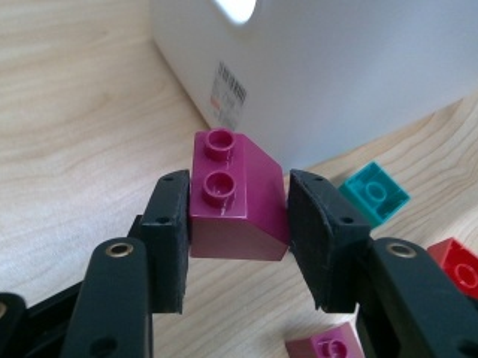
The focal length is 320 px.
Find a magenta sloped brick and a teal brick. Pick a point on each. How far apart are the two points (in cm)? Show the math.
Magenta sloped brick: at (236, 199), depth: about 9.5 cm
Teal brick: at (374, 193), depth: about 20.0 cm
Gap across the image: about 9.5 cm
Depth gap = 20.0 - 9.5 = 10.5 cm
Total distance = sqrt(gap across the image^2 + depth gap^2) = sqrt(9.5^2 + 10.5^2) = 14.2 cm
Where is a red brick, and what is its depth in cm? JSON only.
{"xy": [466, 270], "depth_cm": 18.0}
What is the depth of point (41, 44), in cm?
23.0
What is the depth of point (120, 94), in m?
0.221
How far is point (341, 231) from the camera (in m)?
0.073
